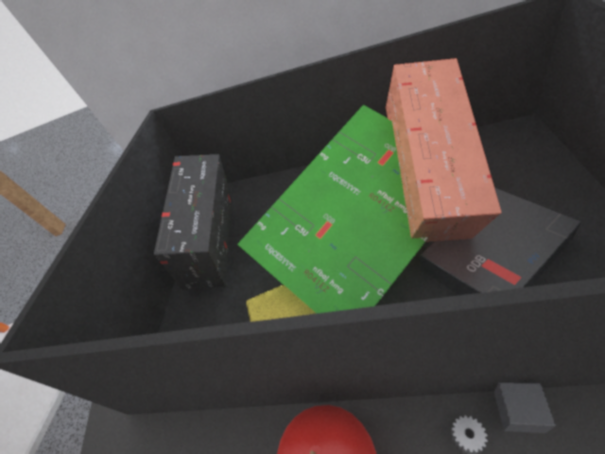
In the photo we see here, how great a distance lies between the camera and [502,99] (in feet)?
1.631

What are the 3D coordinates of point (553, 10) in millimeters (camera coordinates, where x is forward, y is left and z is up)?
(410, -316, 272)

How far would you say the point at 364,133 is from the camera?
1.352 ft

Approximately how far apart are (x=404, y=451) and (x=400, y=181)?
27.0 cm

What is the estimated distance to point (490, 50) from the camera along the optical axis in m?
0.446

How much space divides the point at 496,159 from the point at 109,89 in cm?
70.7

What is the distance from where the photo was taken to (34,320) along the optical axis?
290mm

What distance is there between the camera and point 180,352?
234 mm

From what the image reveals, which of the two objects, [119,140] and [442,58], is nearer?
[442,58]

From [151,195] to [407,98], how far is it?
0.370 metres

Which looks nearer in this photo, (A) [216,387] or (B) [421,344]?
(B) [421,344]

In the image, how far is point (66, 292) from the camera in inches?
12.73

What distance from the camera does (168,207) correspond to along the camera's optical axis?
411 millimetres

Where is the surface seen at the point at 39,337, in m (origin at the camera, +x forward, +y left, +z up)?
(0.291, 0.235, -0.098)

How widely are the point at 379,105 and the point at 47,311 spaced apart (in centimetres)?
49.0

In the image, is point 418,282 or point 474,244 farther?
point 418,282

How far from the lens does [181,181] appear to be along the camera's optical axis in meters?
0.436
